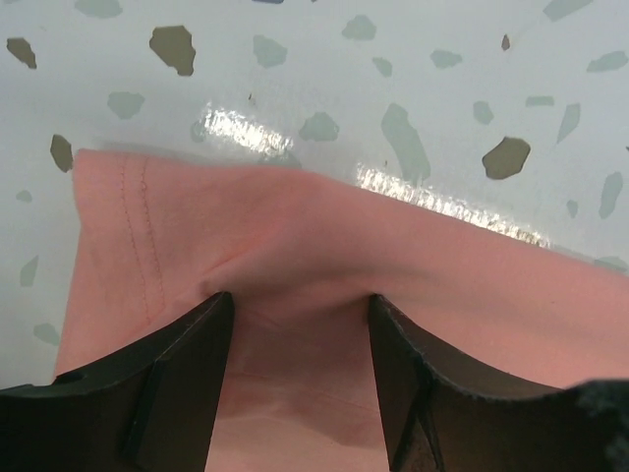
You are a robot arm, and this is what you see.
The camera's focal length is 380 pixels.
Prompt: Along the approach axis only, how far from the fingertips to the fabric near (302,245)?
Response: Around 1.2 cm

